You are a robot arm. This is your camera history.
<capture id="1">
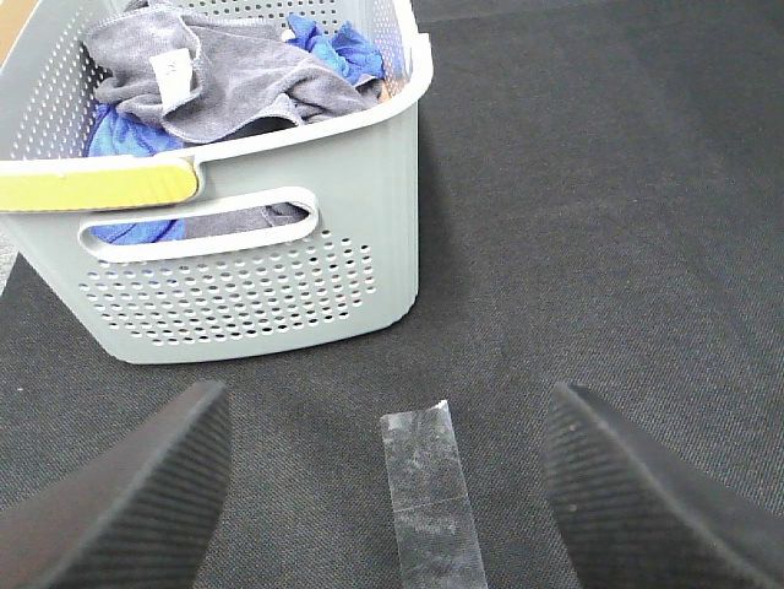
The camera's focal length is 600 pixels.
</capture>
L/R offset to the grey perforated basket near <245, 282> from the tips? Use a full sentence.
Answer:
Compared with the fingertips, the grey perforated basket near <245, 282> sits off to the side by 3.1 in left.
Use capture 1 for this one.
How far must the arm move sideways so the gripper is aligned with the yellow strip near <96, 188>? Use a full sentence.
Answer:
The lateral offset of the yellow strip near <96, 188> from the gripper fingertips is 4.9 in left.
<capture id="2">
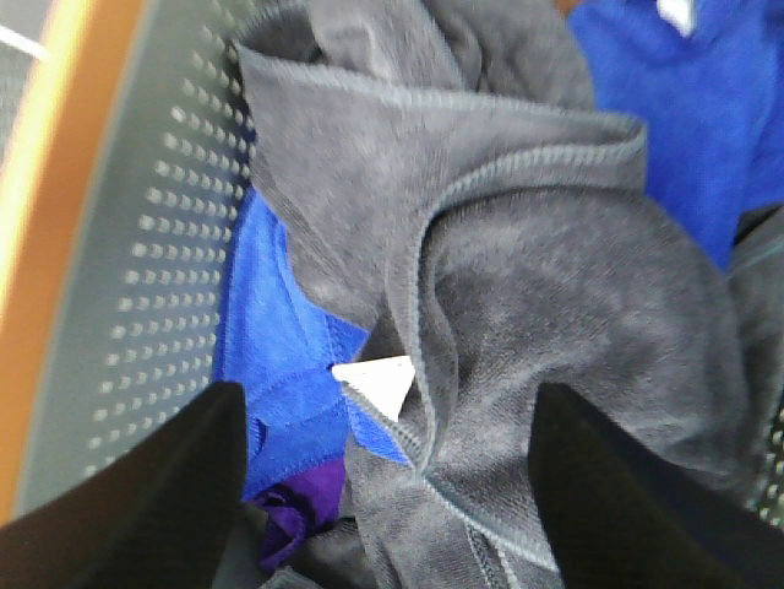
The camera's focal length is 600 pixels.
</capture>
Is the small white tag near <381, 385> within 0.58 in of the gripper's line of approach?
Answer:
No
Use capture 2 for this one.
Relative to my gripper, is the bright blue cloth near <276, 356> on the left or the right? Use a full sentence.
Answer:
The lateral correction needed for the bright blue cloth near <276, 356> is to the left.
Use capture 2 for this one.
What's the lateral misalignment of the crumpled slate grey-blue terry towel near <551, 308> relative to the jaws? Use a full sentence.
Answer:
I need to move sideways to line up with the crumpled slate grey-blue terry towel near <551, 308>, and the move is 2.2 in right.
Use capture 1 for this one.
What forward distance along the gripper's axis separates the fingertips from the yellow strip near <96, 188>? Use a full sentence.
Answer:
Only counting the approach direction, the yellow strip near <96, 188> is forward of the fingertip plane by 6.3 in.
